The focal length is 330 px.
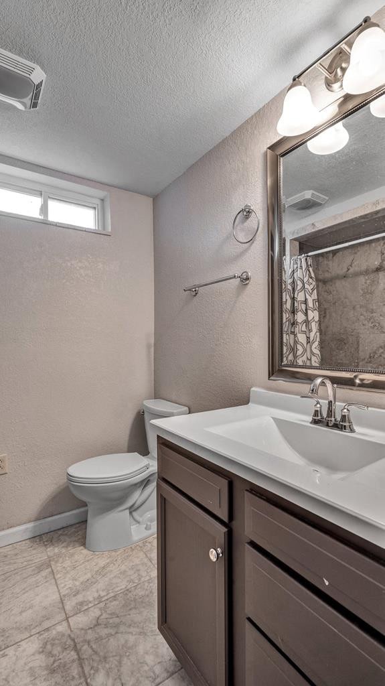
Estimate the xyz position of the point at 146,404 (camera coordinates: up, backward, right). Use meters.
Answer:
(-0.42, -2.21, -0.31)

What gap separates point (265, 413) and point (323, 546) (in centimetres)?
71

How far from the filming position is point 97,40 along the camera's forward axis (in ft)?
3.93

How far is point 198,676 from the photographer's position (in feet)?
3.18

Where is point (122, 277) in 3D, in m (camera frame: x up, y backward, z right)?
(0.47, -2.32, -0.50)

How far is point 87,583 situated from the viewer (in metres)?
1.55

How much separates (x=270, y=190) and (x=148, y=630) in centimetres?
189

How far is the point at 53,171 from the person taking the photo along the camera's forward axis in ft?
6.74

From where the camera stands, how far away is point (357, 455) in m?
0.95

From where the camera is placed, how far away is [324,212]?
1227 mm

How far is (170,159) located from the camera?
1947mm

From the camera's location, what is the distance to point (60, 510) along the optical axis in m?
2.06

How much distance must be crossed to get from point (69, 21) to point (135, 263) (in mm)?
1361

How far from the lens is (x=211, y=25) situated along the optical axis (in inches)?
44.8

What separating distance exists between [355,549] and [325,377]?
0.58 meters

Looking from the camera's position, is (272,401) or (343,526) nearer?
(343,526)

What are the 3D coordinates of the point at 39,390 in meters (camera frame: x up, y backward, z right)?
(-0.29, -1.99, -0.93)

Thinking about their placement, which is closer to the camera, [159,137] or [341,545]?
[341,545]

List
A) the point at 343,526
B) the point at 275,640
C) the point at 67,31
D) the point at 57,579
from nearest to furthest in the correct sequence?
the point at 343,526, the point at 275,640, the point at 67,31, the point at 57,579

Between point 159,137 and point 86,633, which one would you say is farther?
point 159,137

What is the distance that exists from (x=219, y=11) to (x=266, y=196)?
636mm

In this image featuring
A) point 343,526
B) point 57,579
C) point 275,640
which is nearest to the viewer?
point 343,526

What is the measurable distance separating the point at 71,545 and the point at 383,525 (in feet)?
6.22
